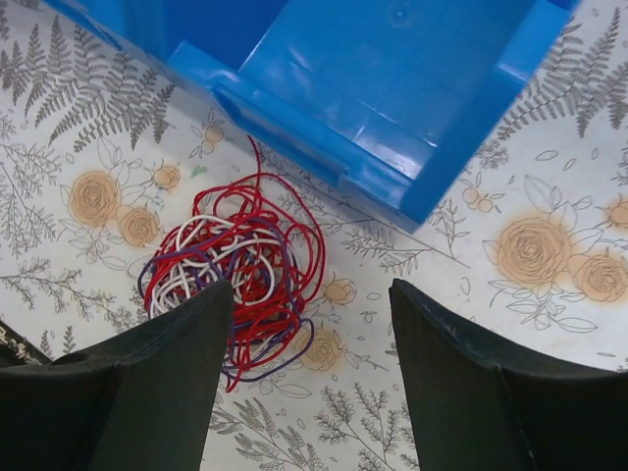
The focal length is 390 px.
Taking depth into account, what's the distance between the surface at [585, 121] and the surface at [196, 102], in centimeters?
24.4 cm.
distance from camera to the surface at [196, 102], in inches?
10.3 in.
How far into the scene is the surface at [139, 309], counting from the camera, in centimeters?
26.2 cm.
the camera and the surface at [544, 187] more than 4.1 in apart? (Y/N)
Y.
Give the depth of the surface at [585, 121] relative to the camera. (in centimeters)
22.4 cm.
